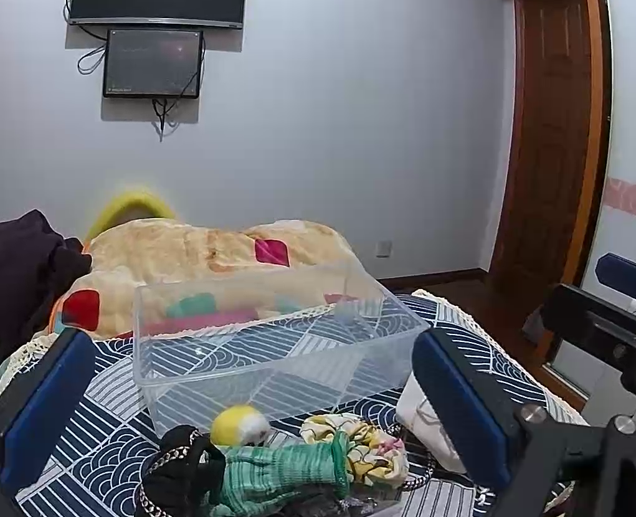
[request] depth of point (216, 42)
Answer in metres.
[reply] 1.396 m
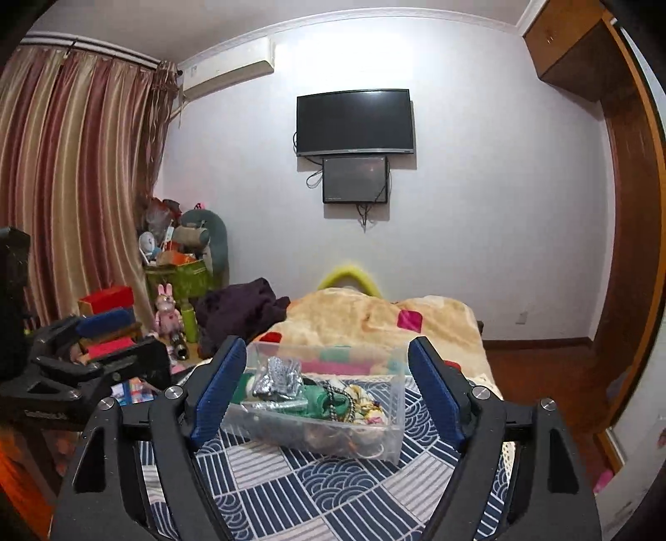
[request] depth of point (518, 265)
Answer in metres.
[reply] 1.375 m
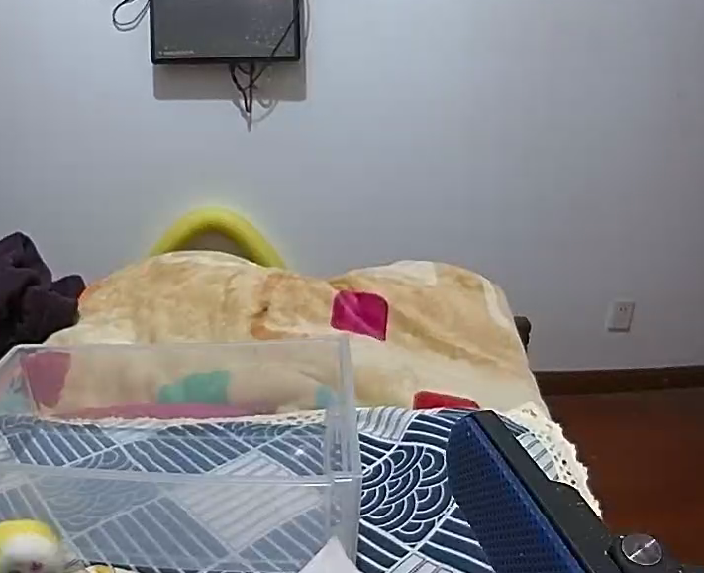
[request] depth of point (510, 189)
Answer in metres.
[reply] 1.719 m
